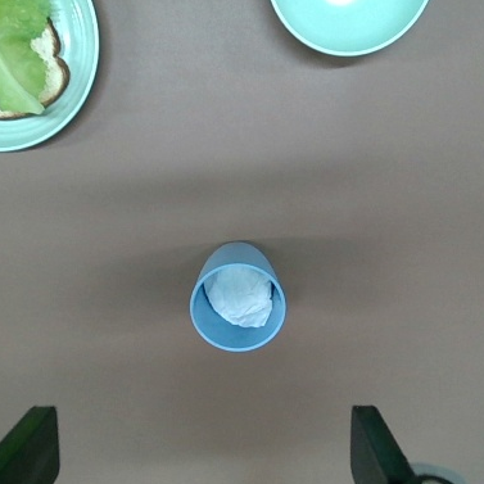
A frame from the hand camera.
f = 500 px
Give the distance from the end effector fingertips to the spot at [238, 297]. Tell me briefly.

Roughly 29.4cm.

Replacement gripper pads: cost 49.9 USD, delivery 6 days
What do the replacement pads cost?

The replacement gripper pads cost 49.9 USD.

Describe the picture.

A gripper's dark fingers frame a greyish-brown surface holding a blue cup with a crumpled white item inside, a turquoise plate with bread and lettuce, and part of another turquoise dish.

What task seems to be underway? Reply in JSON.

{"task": "tabletop pick-and-place with dishes and food"}

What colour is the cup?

The cup is blue.

